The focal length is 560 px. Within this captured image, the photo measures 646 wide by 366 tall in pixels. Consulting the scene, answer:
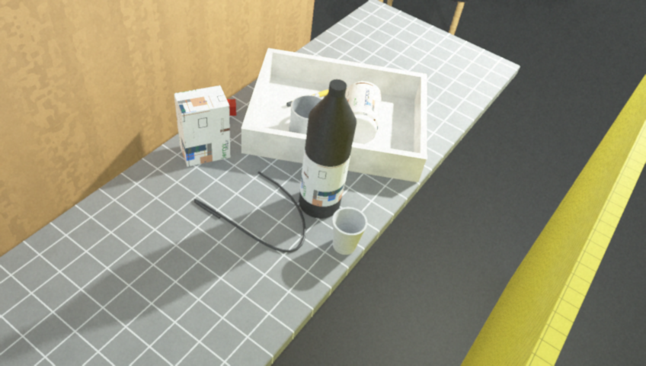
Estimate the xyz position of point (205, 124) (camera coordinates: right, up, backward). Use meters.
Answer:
(-0.239, 0.118, -1.133)

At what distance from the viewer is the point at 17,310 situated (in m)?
0.944

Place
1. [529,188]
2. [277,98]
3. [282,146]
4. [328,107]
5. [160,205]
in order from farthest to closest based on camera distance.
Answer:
1. [529,188]
2. [277,98]
3. [282,146]
4. [160,205]
5. [328,107]

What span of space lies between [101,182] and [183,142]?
43.6 centimetres

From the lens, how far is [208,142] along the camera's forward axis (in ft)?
3.849

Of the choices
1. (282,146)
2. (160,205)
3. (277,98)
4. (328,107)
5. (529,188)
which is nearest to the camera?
(328,107)

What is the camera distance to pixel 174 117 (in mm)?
1602

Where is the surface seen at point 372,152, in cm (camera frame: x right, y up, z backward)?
(10.7, 6.6, -119.2)

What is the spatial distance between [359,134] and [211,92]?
34.4cm

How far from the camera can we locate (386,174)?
123.8 centimetres

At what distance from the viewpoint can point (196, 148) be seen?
3.841 ft

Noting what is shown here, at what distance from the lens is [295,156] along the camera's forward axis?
4.040ft

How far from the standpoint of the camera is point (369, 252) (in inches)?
84.20

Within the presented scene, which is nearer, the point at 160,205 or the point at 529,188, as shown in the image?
the point at 160,205

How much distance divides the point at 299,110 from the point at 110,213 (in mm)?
475

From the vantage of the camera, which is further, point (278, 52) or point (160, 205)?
point (278, 52)

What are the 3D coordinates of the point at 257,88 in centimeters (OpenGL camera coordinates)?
(-15.1, 21.6, -128.2)

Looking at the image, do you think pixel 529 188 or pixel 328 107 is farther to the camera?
pixel 529 188

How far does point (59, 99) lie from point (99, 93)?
0.105 metres

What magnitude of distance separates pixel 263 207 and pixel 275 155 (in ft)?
0.466

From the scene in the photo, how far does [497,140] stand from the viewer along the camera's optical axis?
2649mm

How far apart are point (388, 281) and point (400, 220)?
30.0 cm

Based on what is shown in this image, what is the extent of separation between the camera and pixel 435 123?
1382 mm
